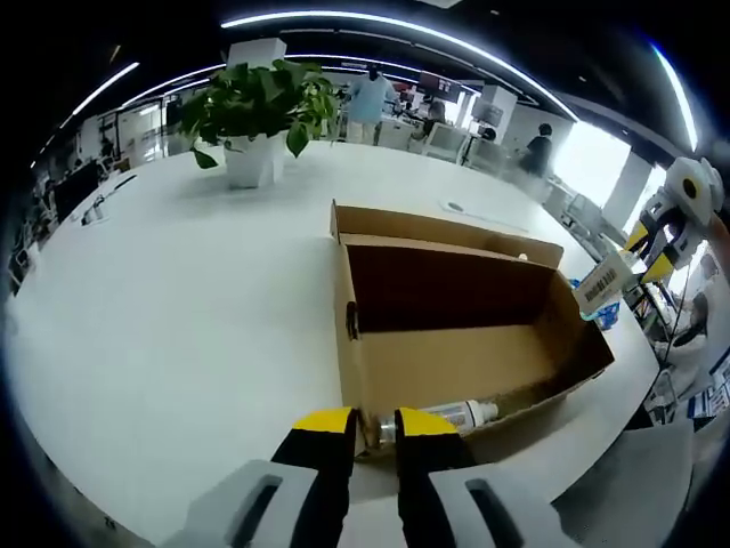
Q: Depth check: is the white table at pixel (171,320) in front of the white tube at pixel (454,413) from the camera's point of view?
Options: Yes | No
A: No
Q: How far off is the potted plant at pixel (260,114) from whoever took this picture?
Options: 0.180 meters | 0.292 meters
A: 0.292 meters
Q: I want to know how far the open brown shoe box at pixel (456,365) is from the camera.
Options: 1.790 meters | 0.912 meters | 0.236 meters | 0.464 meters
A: 0.236 meters
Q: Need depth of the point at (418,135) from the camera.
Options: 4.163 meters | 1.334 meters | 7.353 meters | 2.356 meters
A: 2.356 meters
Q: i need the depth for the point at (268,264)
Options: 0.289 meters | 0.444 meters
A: 0.289 meters
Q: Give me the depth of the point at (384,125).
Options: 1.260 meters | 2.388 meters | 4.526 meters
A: 2.388 meters
